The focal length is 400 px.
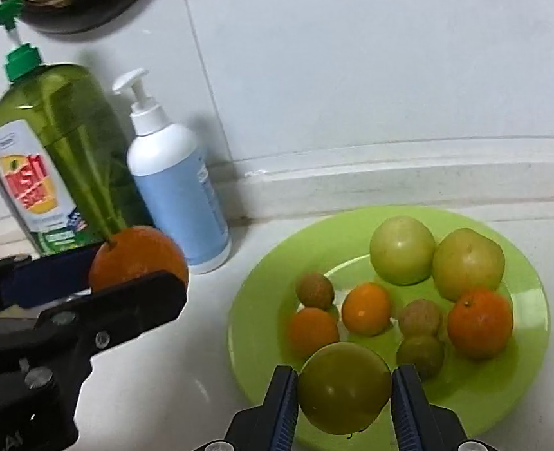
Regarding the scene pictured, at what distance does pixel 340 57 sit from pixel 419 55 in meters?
0.067

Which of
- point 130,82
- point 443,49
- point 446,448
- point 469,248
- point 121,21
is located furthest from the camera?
point 121,21

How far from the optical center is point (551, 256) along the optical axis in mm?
268

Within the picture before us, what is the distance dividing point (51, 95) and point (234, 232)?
226 mm

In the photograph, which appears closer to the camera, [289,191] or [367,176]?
[367,176]

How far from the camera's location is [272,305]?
0.290 metres

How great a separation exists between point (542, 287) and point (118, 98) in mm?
408

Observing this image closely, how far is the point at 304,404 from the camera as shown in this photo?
11.1 centimetres

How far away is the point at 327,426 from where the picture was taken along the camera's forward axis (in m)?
0.108

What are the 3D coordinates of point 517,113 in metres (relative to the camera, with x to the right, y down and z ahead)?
(0.211, -0.108, 0.303)

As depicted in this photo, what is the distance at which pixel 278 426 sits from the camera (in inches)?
3.48

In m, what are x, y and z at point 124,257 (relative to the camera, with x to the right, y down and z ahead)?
(-0.057, 0.011, 0.140)

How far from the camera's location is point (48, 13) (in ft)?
0.946

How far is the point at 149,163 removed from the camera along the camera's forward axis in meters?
0.300

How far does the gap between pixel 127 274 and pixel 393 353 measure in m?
0.175

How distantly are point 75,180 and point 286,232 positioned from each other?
0.202 meters

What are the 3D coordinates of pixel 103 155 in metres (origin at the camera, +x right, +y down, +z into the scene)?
(-0.146, -0.060, 0.307)

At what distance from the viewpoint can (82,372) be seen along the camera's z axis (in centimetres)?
9.1

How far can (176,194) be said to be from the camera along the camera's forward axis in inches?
12.35

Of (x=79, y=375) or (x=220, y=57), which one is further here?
(x=220, y=57)

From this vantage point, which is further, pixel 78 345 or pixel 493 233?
pixel 493 233

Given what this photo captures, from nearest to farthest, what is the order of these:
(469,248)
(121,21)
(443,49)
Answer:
1. (469,248)
2. (443,49)
3. (121,21)

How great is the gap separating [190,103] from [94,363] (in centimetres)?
25.1
